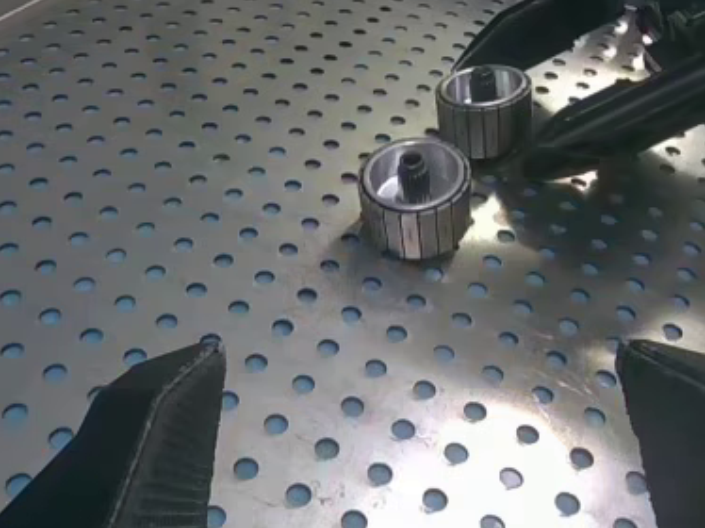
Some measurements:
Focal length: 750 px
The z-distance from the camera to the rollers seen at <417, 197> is 24 centimeters.
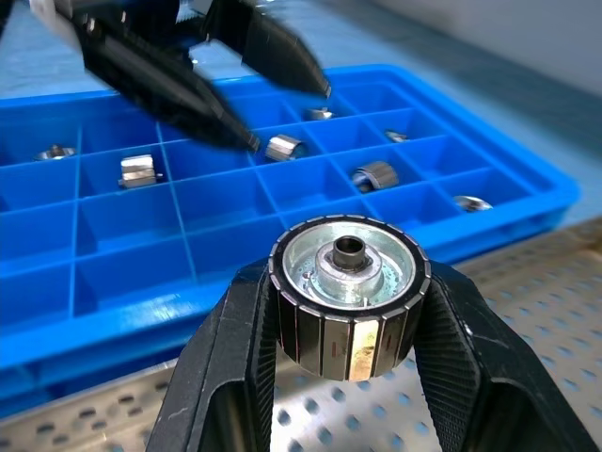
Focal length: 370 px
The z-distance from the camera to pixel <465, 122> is 29 centimeters.
